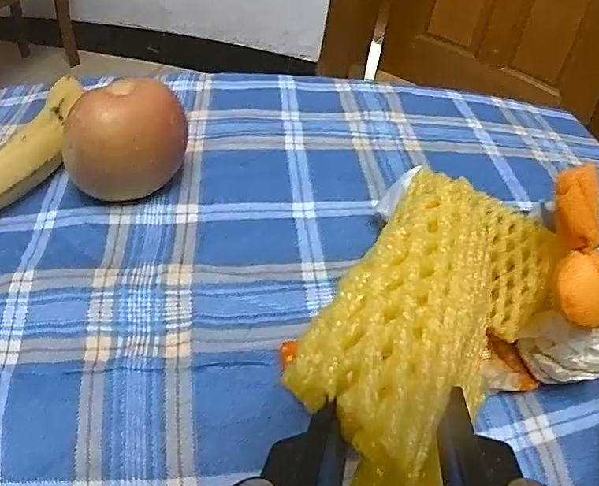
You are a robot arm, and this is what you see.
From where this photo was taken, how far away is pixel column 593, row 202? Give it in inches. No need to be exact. Estimated at 6 inches.
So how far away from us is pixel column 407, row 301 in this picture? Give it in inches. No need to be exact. I'd say 5 inches.
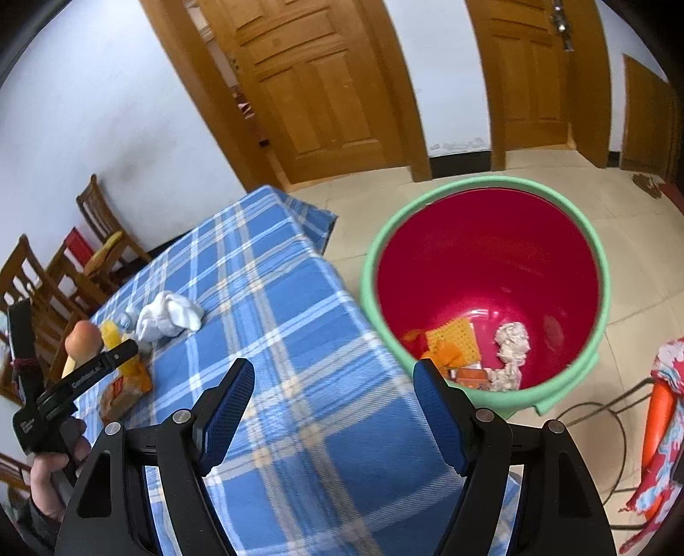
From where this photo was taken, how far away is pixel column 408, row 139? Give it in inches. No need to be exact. Estimated at 42 inches.
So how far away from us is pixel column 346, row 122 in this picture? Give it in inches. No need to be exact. I'd say 49 inches.
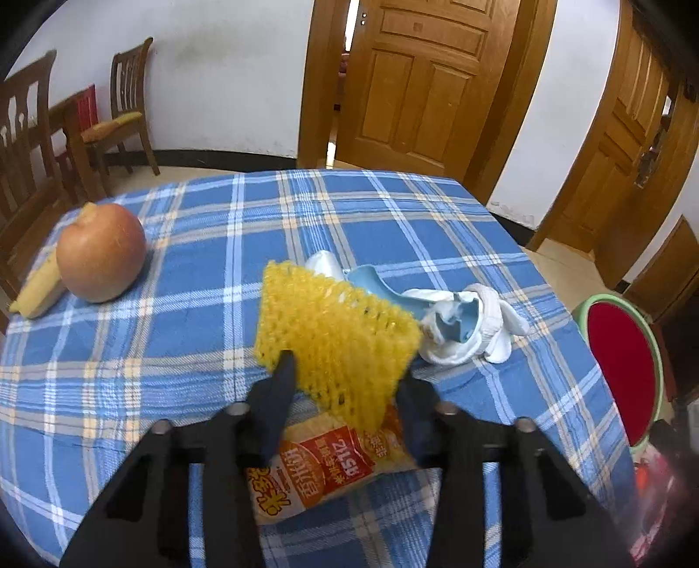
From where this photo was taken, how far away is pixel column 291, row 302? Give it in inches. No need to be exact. Estimated at 4 inches.
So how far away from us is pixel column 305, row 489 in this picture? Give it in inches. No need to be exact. I'd say 3 inches.
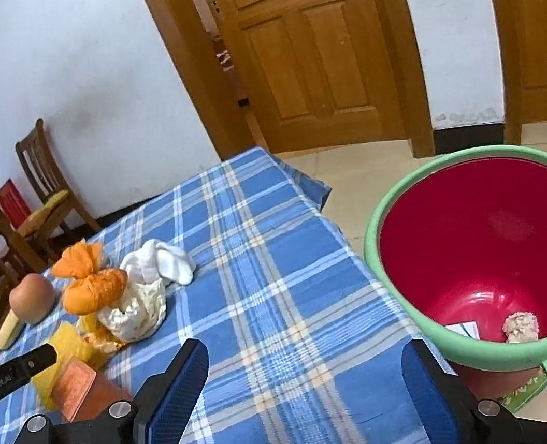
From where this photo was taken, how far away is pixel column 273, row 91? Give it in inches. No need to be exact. Estimated at 63 inches.
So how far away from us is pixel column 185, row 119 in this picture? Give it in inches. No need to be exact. I'd say 56 inches.
